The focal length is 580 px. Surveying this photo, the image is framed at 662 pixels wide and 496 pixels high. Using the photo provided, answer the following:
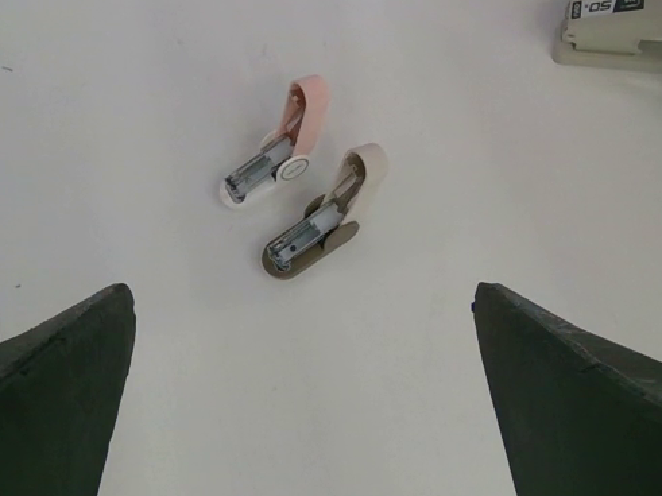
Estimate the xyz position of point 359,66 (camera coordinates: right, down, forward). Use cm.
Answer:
(2.0, -13.0, 41.5)

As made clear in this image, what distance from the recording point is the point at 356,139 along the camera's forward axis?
40.0 centimetres

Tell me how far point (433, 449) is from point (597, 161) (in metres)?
0.203

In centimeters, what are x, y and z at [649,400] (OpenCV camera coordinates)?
(4.1, 2.0, 7.8)

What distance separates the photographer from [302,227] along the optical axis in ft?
1.214

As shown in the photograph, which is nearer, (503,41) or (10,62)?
(503,41)

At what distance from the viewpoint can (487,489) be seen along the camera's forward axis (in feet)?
1.069

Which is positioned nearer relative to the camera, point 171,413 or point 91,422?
point 91,422

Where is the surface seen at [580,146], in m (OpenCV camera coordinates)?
(0.157, -0.065, 0.371)

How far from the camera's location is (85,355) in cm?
11.5

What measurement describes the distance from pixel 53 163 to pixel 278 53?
194 mm

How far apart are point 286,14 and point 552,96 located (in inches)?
8.06

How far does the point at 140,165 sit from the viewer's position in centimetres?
42.5

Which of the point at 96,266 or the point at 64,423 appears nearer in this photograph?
the point at 64,423

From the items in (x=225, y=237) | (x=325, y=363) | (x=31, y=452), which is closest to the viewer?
(x=31, y=452)

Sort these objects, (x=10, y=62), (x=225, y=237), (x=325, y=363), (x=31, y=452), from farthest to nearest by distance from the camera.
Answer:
(x=10, y=62) > (x=225, y=237) > (x=325, y=363) > (x=31, y=452)

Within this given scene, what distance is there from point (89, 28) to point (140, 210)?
0.585ft

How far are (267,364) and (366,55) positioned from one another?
22.7cm

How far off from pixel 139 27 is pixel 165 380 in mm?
283

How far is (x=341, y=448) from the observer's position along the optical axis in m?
0.345

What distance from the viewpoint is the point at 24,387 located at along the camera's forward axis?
9.1 cm

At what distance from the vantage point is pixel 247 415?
361 mm

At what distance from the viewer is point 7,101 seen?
466 millimetres
